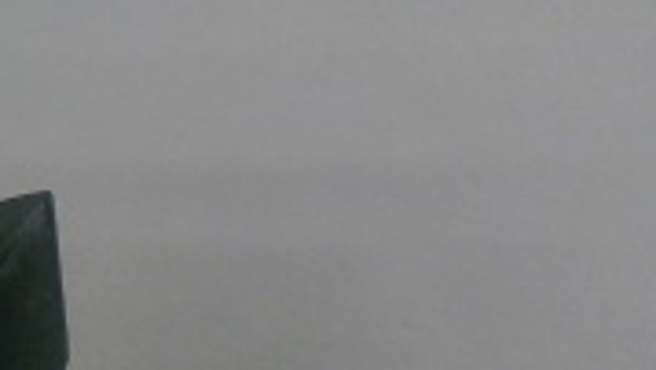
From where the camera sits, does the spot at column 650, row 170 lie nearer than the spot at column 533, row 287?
no

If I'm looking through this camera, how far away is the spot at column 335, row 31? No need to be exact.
roughly 22 cm

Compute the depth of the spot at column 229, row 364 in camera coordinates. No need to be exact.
roughly 15 cm

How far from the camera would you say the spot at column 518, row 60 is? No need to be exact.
roughly 22 cm

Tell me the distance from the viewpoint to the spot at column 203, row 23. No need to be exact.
roughly 22 cm

